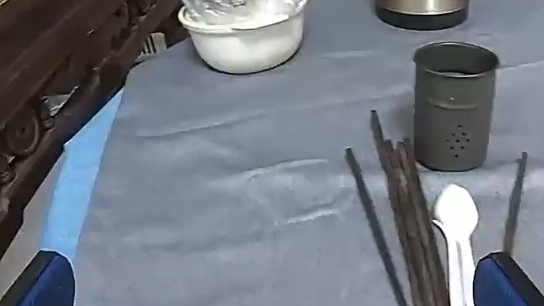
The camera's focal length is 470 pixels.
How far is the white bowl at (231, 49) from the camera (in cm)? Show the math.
Actual size ≈ 15.0 cm
Opposite edges: (192, 42), (302, 35)
Apparent size = √((302 − 192)² + (42 − 35)²) = 110 px
Distance = focal length × actual size ÷ apparent size = 470 × 15.0 ÷ 110 = 64.1 cm
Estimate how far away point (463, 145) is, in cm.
40.3
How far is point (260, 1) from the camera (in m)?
0.59
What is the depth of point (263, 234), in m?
0.40
